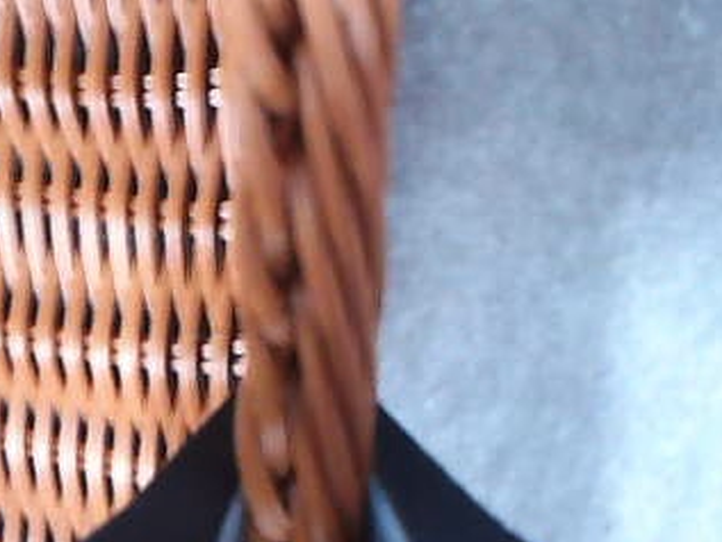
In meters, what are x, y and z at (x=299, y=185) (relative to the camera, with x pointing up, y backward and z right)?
(0.008, -0.091, -0.005)

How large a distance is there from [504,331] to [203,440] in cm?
6.2

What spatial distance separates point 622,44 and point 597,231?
27 millimetres

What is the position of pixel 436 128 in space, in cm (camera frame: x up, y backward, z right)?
(2.1, -15.0, 1.1)

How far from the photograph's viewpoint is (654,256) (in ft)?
0.487

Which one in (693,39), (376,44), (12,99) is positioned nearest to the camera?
(376,44)

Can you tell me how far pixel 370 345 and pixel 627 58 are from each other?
65mm

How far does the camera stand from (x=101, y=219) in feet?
0.530

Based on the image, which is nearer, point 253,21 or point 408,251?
point 253,21

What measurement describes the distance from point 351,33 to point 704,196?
75 mm

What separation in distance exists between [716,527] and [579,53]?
0.076m

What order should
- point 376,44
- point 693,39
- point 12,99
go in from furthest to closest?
point 12,99 → point 693,39 → point 376,44

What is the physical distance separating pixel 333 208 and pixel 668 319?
7.8 cm

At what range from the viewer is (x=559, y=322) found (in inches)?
6.15

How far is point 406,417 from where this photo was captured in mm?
170

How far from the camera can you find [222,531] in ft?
0.299

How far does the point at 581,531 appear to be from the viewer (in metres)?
0.168

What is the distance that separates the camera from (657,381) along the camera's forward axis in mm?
156

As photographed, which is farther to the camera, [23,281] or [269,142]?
[23,281]

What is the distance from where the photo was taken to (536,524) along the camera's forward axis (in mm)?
170

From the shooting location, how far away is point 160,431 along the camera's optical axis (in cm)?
17.0

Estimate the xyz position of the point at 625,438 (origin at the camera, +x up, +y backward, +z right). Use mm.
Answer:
(-25, -160, 40)
